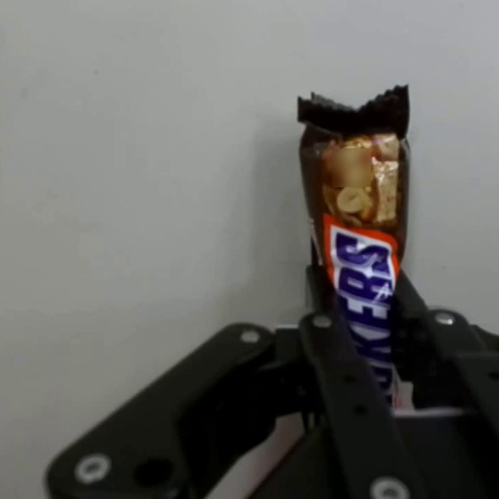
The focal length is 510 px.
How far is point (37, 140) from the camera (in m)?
0.158
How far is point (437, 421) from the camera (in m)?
0.092
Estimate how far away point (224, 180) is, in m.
0.164
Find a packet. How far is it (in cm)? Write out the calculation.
Pixel: (352, 147)
Edge pixels: (314, 246), (404, 246)
Size in pixels = 404 - 314 = 90 px
Actual size: about 2.6 cm
Distance from the camera = focal length * actual size / size in pixels = 510 * 2.6 / 90 = 14.7 cm
